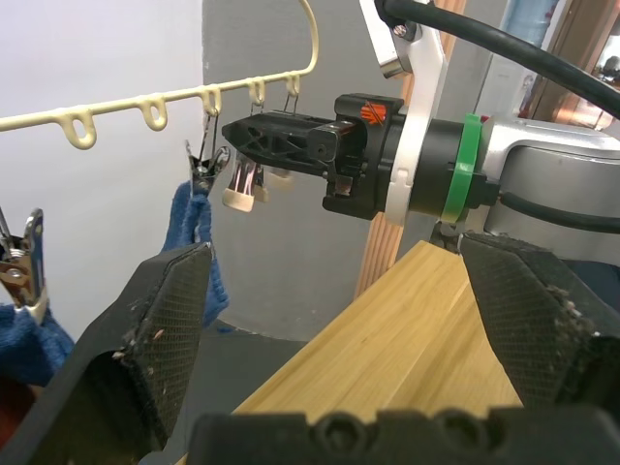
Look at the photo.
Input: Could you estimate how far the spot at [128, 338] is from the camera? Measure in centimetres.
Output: Around 6 cm
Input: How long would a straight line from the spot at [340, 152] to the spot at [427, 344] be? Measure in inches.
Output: Around 12 in
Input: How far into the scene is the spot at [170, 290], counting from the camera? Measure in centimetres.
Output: Around 8 cm
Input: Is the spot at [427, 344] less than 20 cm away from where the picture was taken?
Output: No
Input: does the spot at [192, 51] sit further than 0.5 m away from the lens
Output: Yes
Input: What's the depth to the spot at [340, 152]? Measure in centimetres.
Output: Around 18 cm
